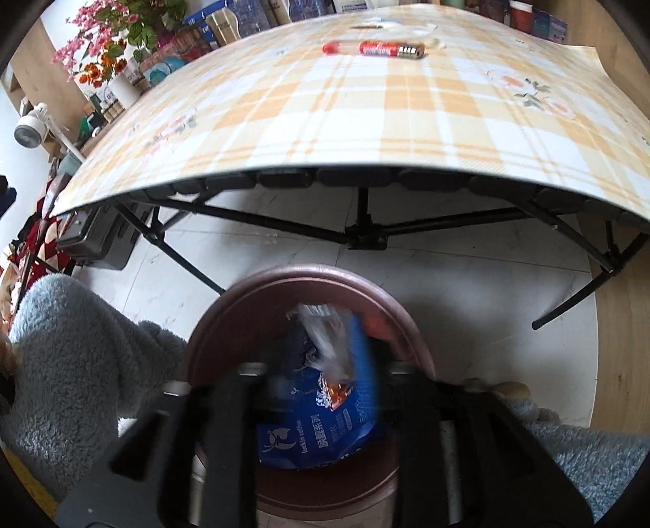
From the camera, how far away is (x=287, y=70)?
0.159 m

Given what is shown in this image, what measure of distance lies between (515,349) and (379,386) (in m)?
0.560

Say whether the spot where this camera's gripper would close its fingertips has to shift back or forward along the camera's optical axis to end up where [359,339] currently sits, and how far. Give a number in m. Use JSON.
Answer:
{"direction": "back", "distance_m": 0.029}

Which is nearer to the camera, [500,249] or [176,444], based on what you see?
[176,444]

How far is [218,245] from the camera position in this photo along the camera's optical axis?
0.760m

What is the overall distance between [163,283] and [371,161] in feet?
2.926

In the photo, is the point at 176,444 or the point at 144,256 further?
the point at 144,256

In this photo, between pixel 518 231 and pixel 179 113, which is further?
pixel 518 231

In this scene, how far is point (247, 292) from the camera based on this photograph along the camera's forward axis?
0.822 ft

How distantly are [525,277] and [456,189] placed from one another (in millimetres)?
611

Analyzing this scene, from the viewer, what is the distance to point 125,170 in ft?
0.512

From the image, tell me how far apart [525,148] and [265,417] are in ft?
0.457

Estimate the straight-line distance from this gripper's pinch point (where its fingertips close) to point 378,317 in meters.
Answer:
0.116

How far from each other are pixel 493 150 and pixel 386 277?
0.518 meters

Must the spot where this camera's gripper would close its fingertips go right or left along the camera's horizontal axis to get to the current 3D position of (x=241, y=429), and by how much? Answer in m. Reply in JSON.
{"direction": "left", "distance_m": 0.023}

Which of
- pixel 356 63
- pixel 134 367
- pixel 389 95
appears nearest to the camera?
pixel 389 95

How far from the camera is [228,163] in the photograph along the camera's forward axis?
0.344 feet

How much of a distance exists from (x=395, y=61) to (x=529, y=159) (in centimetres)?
12.2

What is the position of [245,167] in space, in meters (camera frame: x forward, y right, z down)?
(0.099, -0.035, -0.040)

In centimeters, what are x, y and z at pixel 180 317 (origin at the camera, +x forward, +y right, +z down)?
(66.4, -44.6, 17.6)

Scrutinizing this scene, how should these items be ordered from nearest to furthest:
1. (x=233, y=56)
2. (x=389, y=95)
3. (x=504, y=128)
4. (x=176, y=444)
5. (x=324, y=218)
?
1. (x=176, y=444)
2. (x=504, y=128)
3. (x=389, y=95)
4. (x=233, y=56)
5. (x=324, y=218)

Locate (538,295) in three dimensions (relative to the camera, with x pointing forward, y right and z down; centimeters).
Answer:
(45.1, 53.1, 8.7)

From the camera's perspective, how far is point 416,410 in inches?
2.31

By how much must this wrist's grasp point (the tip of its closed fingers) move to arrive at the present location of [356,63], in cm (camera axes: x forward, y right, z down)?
(0.8, 2.1, -17.7)

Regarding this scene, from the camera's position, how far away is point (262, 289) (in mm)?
253

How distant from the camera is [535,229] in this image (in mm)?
529

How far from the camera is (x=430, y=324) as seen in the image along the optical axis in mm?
502
